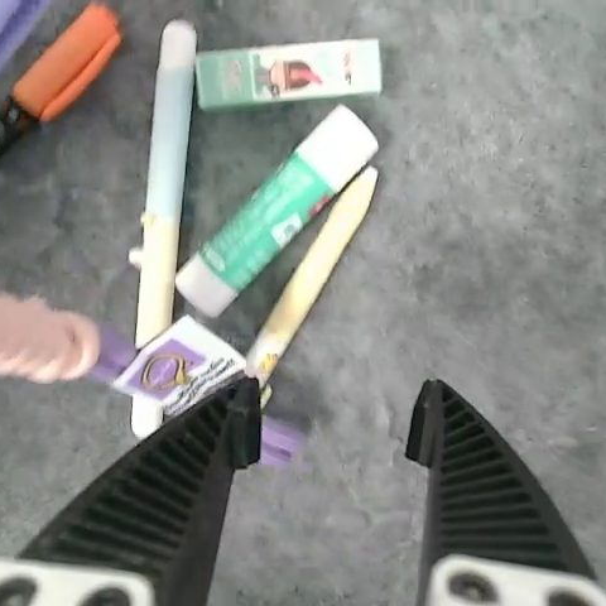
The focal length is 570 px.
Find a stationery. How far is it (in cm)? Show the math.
Pixel: (273, 222)
Edges: (188, 300), (364, 124)
Size in the image = √((364 - 188)² + (300 - 124)²) = 249 px
Real size ≈ 8.3 cm
Depth = focal length · real size / size in the image = 570 · 8.3 / 249 = 19.0 cm
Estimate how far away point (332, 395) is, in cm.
21.7
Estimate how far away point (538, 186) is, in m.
0.207
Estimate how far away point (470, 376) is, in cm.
21.6
